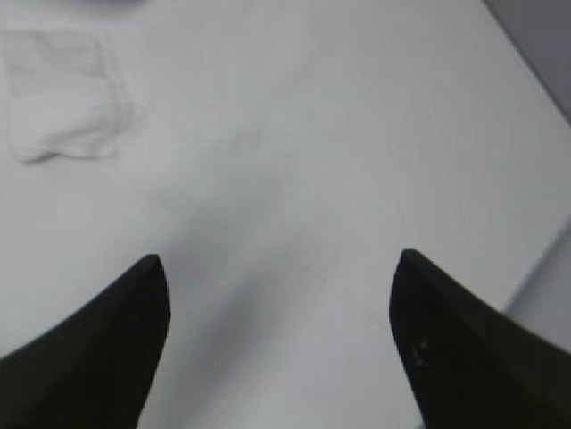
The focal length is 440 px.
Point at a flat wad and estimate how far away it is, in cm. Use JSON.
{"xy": [62, 94], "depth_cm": 28.6}
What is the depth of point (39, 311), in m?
0.305
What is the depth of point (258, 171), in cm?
34.8
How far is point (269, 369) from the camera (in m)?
0.387
